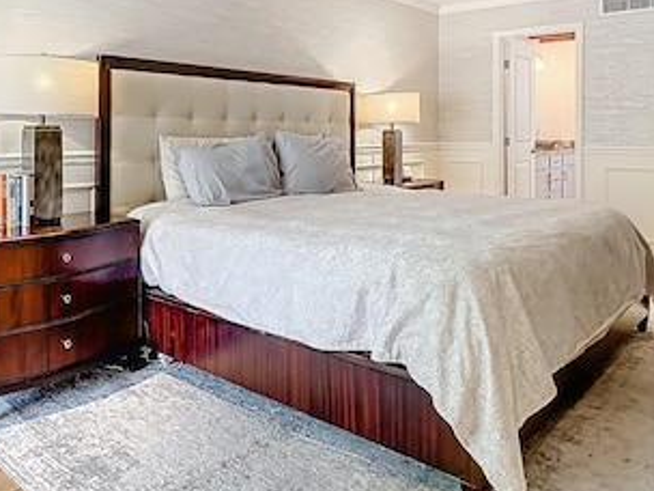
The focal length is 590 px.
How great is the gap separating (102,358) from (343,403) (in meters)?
1.29

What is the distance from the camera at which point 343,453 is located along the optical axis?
7.79 feet

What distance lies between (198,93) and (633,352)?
9.74ft

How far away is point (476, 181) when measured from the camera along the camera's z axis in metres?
6.13

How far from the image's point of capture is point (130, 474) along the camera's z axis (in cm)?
227

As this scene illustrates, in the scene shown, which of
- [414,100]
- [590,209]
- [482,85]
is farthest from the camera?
[482,85]

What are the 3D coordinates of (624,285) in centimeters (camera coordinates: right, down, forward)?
(145, 17, 289)

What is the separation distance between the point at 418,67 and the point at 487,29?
809mm

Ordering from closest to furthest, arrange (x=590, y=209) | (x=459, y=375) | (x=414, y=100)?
(x=459, y=375) < (x=590, y=209) < (x=414, y=100)

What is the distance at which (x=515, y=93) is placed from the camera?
5.92 meters

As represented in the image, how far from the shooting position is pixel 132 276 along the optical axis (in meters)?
3.06

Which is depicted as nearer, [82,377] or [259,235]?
[259,235]

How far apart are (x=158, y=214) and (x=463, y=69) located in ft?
13.4

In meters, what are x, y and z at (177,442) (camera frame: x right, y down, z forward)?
(-0.57, 0.73, 2.47)

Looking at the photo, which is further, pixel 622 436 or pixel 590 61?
pixel 590 61

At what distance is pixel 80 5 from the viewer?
316 cm

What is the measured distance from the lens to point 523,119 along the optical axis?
6101 mm

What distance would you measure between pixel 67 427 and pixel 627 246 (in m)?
2.69

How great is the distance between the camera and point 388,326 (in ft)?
6.64

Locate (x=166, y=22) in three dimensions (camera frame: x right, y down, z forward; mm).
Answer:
(-1009, -1414, 3597)

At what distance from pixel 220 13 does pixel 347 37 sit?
138cm

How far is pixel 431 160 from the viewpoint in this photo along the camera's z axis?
6.27 m
